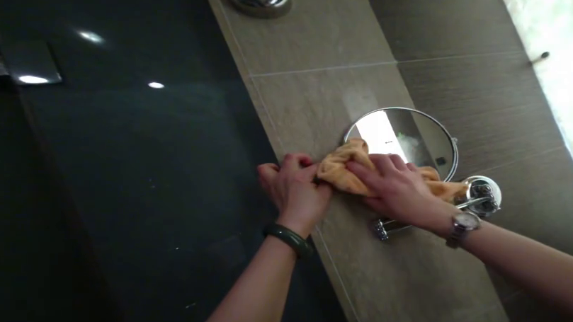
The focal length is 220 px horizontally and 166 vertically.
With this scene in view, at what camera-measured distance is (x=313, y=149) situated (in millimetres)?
354

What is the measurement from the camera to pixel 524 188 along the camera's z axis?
319 mm

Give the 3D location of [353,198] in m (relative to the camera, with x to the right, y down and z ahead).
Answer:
(0.101, 0.077, 0.334)

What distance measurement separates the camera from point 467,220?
7.72 inches

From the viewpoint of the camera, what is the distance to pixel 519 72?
357mm

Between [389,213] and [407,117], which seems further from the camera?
[407,117]

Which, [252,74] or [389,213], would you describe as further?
[252,74]

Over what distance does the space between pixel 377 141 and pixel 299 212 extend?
1.730 metres

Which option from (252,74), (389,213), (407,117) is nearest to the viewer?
(389,213)

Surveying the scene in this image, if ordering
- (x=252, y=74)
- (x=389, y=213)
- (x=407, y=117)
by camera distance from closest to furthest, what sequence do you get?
(x=389, y=213) < (x=252, y=74) < (x=407, y=117)

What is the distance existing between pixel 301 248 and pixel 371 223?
0.136 m

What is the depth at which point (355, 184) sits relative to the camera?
0.919 feet

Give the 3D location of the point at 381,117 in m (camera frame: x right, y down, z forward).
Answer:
(0.708, -0.454, 1.621)

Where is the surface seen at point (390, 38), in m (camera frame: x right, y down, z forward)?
(0.184, -0.302, 0.385)

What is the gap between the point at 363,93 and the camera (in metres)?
0.366

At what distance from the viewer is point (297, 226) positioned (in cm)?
26.0

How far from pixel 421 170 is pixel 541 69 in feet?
1.513

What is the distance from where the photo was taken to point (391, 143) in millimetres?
1679

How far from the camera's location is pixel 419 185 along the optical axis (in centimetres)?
26.1

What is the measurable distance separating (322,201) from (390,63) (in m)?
0.348

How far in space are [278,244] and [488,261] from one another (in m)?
0.222

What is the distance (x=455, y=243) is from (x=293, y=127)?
0.992 ft
